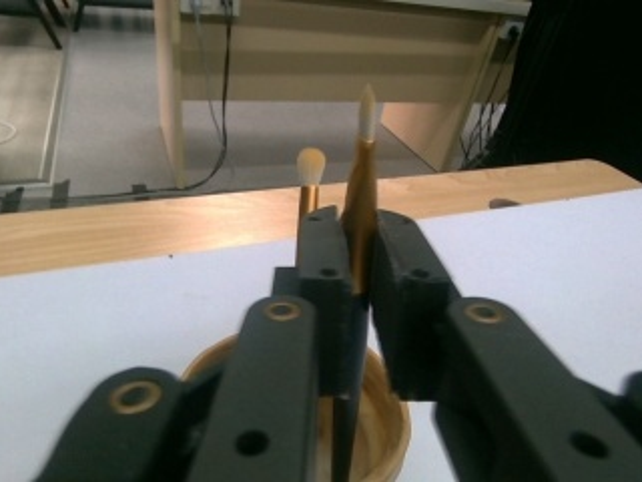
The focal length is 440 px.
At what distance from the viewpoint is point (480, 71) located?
1726mm

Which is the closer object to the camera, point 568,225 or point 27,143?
point 568,225

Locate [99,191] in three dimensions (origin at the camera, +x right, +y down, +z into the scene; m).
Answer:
(-0.798, -0.177, 1.543)

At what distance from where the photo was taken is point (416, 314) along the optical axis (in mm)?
81

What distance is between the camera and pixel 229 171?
1.76m

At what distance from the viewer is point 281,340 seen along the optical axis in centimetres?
6.6

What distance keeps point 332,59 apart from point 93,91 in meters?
1.41

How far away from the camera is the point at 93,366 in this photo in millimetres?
221

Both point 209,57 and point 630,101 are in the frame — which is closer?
point 630,101

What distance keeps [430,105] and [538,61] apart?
26.50 inches

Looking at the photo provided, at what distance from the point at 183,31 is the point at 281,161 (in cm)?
69.8

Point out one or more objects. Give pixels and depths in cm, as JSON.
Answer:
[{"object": "gold-handled brush", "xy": [366, 151], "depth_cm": 10.0}]

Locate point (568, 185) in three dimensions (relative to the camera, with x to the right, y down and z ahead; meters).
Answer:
(0.300, -0.067, 0.531)

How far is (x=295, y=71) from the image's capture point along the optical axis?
1500 millimetres

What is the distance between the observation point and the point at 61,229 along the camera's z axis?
33.1 cm

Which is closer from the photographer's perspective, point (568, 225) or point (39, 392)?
point (39, 392)

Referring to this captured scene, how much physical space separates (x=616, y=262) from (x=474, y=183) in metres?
0.17

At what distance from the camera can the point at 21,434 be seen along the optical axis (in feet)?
0.62
